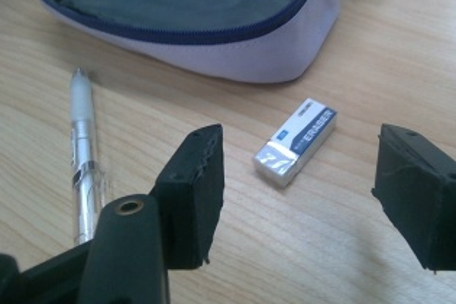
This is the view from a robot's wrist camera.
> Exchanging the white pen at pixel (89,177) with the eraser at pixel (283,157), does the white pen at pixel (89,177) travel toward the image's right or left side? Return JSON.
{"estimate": "right"}
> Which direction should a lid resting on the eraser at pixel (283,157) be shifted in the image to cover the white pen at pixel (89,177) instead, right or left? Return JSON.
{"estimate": "left"}
